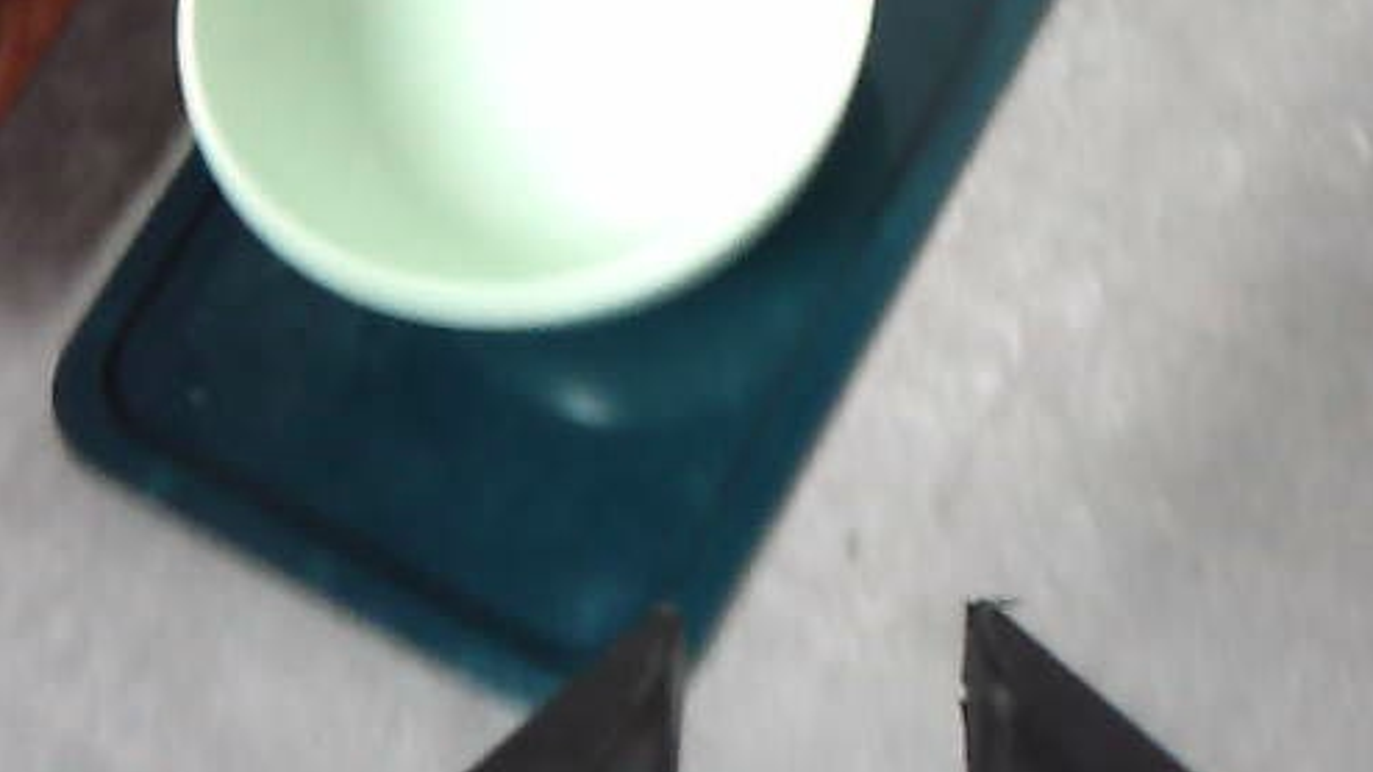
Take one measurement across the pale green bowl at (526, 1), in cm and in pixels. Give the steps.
Real size ≈ 13.0 cm
Edges: (179, 5), (871, 5)
Size in pixels = 871 − 179 = 692 px
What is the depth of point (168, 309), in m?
0.290
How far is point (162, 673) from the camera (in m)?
0.275
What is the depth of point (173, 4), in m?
0.311
